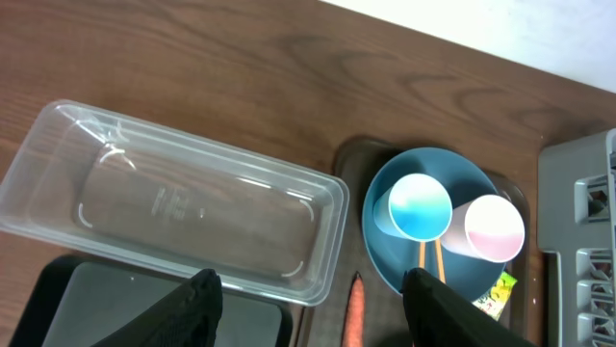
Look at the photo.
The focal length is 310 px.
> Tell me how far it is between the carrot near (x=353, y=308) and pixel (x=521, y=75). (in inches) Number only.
19.2
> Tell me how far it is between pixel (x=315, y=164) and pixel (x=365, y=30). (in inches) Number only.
9.7
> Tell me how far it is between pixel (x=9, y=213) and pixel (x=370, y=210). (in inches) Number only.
14.8
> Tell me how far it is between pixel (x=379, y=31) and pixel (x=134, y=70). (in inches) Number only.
15.0
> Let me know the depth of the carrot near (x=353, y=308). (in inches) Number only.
15.1
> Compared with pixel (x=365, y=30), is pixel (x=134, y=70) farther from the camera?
no
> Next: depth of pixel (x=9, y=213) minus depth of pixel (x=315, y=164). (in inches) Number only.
-6.3
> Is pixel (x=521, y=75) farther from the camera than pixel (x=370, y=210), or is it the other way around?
pixel (x=521, y=75)
